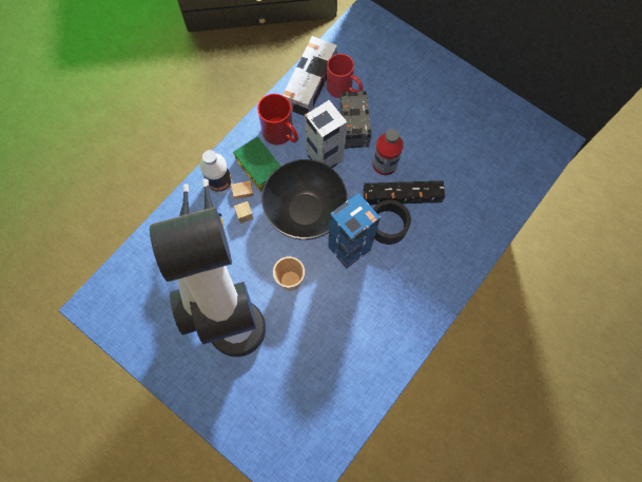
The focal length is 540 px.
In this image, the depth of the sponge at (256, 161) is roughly 1.31 m.
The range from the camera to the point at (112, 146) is 2.13 m.
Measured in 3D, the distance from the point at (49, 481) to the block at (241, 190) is 1.21 m.
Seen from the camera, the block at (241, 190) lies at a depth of 1.31 m.
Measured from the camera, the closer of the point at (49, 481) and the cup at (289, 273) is the cup at (289, 273).
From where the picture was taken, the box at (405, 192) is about 1.29 m away.
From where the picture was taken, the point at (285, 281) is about 1.26 m away.
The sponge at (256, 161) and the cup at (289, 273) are 0.28 m apart.
